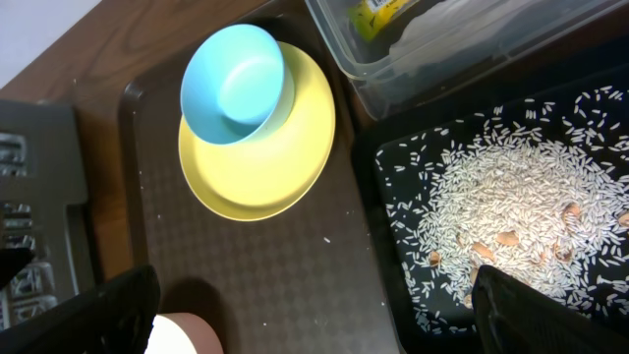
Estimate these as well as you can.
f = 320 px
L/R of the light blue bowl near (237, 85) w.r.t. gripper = left
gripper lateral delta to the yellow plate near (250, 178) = left by 6.6 centimetres
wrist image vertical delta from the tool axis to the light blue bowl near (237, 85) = up by 1.6 centimetres
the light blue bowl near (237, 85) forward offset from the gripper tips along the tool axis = 28.7 centimetres
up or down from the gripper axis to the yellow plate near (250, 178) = down
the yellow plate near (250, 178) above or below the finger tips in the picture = above
